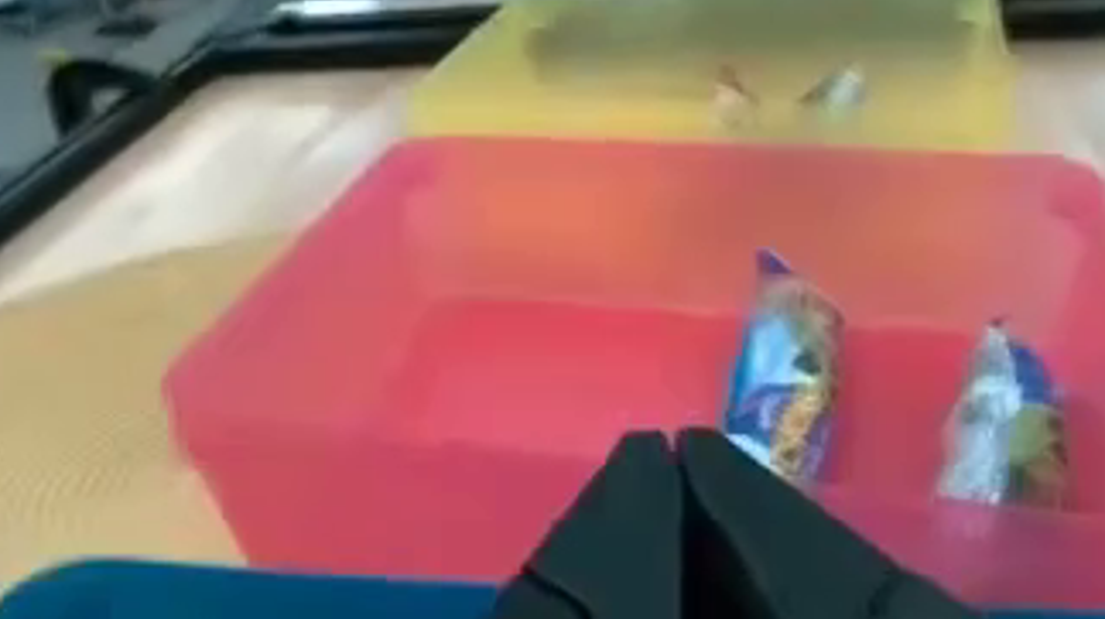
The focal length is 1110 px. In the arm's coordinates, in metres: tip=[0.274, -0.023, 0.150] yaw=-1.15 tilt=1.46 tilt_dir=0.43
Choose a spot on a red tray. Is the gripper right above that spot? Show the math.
Red tray: at (781, 364)
Going straight down, the gripper lands: below the image
Offset right in the image: about 0.052 m
Offset up in the image: about 0.221 m
Image right, in the arm's axes = (cos(yaw), sin(yaw)) = (cos(-1.15), sin(-1.15)) = (0.408, -0.913)
Image up, in the arm's axes = (-sin(yaw), cos(yaw)) = (0.913, 0.408)
Move = offset right * image right + offset up * image up = 0.052 * (0.408, -0.913) + 0.221 * (0.913, 0.408) = (0.223, 0.043) m
New position = tip + move = (0.274, -0.023) + (0.223, 0.043) = (0.497, 0.020) m
Length of the move = sqrt(0.223^2 + 0.043^2) = 0.227 m
Lined up (within 0.02 m)? 0.227 >= 0.02, so no
